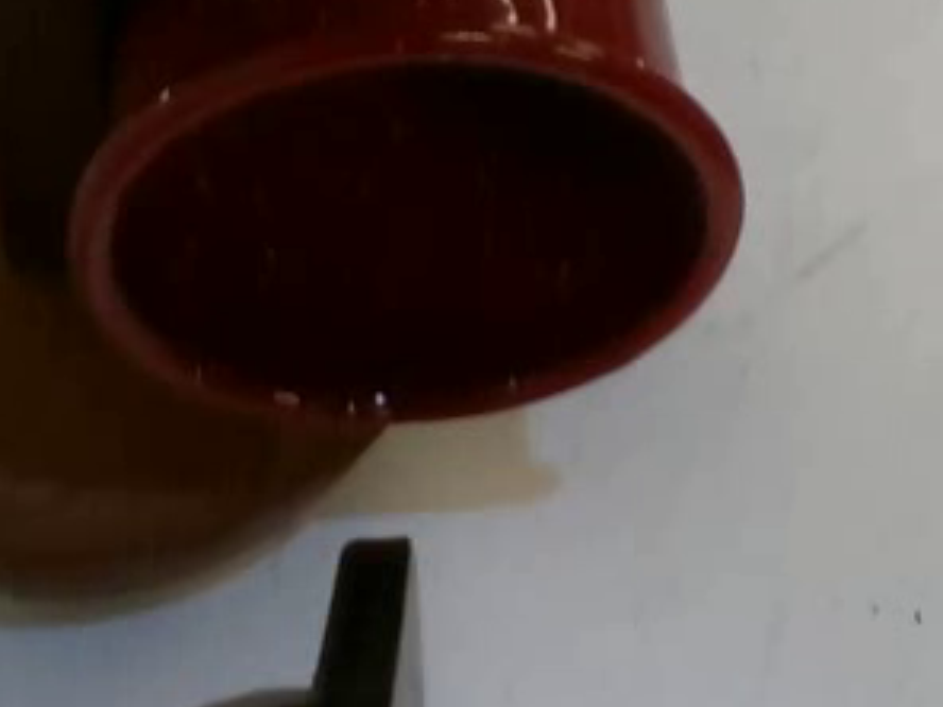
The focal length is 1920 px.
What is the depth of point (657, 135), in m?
0.28
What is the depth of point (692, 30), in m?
0.41
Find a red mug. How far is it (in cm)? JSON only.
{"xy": [409, 176], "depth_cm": 34.2}
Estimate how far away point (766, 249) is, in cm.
39.1
